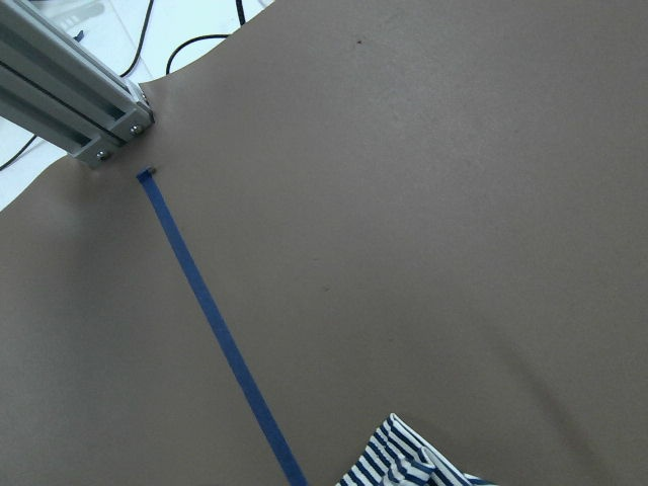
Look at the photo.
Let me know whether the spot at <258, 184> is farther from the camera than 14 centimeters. yes
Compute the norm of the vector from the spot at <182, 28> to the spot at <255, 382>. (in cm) approximately 41.7 centimeters
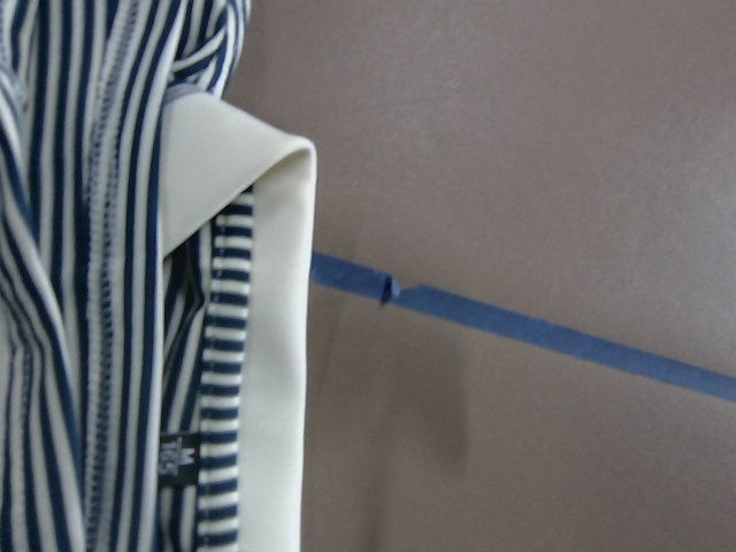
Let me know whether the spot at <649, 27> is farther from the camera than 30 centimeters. no
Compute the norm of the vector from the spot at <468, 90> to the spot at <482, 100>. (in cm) approximately 0.7 centimeters
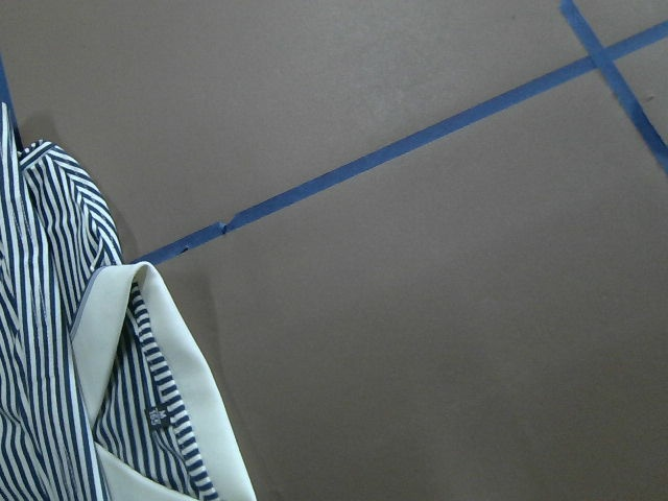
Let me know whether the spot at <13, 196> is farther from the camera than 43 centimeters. no
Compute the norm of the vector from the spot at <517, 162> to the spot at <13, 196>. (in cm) approximately 32.5 centimeters
